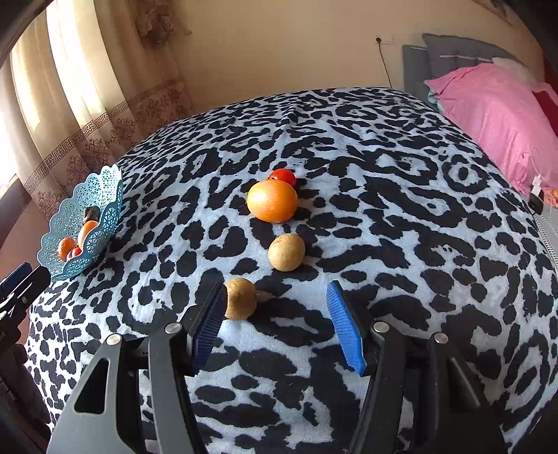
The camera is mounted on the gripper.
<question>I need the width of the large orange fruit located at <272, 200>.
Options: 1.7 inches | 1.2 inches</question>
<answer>1.7 inches</answer>
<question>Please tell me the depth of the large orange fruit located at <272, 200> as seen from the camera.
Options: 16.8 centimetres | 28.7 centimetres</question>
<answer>16.8 centimetres</answer>
